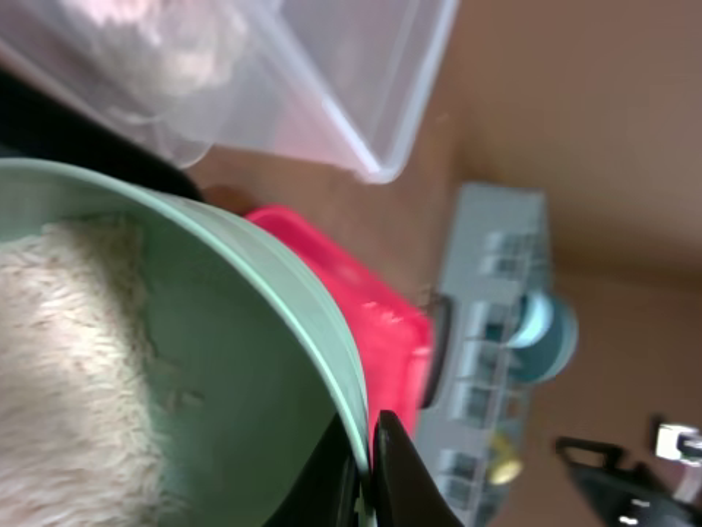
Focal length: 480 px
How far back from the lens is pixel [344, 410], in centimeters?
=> 7.4cm
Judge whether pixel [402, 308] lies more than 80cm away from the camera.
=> nope
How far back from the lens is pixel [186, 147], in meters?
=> 0.222m
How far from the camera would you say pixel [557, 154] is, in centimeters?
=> 70.6cm
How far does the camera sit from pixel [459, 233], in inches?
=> 25.4in
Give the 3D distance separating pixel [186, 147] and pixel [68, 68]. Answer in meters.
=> 0.061m
